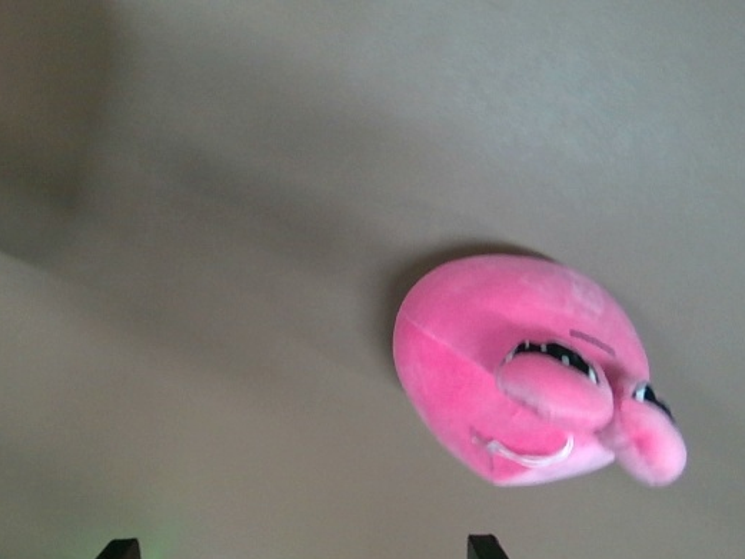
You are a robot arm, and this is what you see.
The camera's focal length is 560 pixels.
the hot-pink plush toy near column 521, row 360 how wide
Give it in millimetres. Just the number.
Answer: 159
